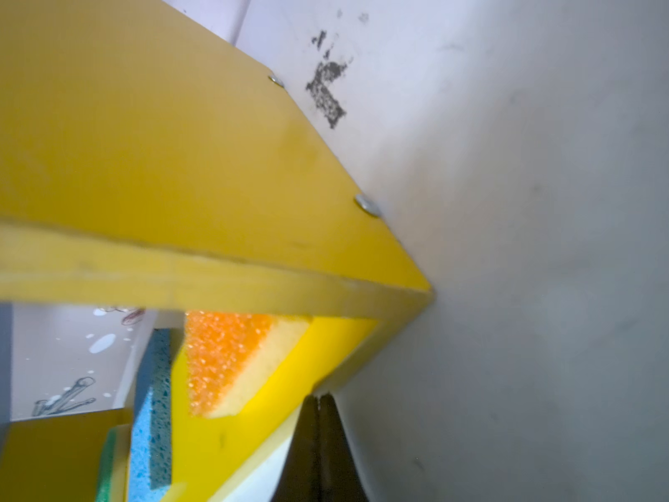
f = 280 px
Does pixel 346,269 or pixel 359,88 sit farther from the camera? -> Pixel 359,88
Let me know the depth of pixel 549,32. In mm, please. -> 71 mm
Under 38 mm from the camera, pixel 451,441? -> No
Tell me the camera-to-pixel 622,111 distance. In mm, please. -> 59 mm
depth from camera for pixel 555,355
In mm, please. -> 61 mm
